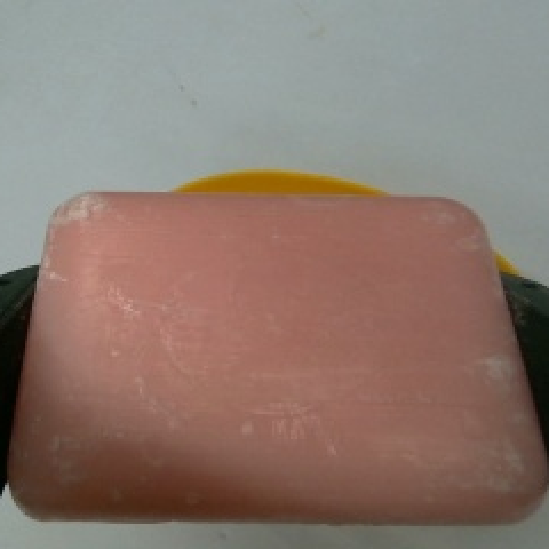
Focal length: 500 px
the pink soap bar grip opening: 2.0 inches
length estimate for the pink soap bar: 2.9 inches
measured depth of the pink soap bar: 2.8 inches
